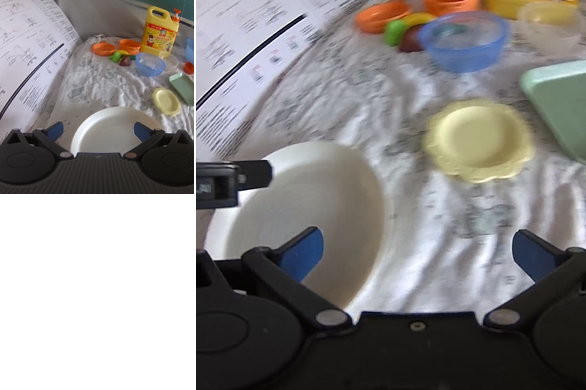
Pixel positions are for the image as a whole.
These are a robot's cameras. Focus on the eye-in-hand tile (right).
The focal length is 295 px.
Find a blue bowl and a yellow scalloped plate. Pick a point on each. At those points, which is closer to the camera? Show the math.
Blue bowl: pixel (465, 40), depth ≈ 37.3 cm
Yellow scalloped plate: pixel (479, 140), depth ≈ 26.6 cm
Comparison: 26.6 < 37.3
Closer to the camera: yellow scalloped plate
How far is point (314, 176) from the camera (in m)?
0.267
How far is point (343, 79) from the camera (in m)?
0.377
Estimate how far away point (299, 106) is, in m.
0.360
